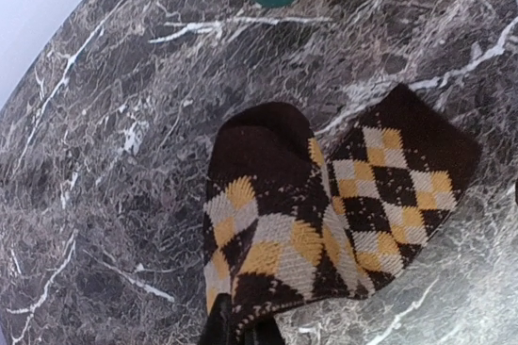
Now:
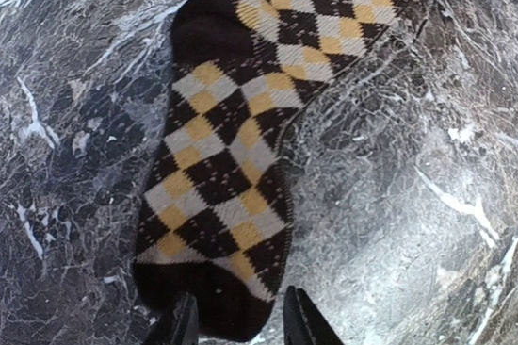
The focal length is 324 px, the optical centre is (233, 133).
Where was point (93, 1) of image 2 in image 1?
[316, 58]
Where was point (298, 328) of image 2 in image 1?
on the gripper
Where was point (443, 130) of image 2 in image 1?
out of view
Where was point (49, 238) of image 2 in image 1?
hidden
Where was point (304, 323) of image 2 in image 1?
on the gripper
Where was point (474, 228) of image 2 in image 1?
out of view
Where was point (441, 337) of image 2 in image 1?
out of view
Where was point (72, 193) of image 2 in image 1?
hidden
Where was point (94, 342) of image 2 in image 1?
out of view
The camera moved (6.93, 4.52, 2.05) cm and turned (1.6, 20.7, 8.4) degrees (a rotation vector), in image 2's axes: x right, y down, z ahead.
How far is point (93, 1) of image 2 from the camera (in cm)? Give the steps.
In image 1: (316, 58)
Lens distortion: too large to triangulate
Estimated depth ≈ 20.2 cm
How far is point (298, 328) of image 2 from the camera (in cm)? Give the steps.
In image 1: it moves with the camera, so can't triangulate
Estimated depth ≈ 6.8 cm
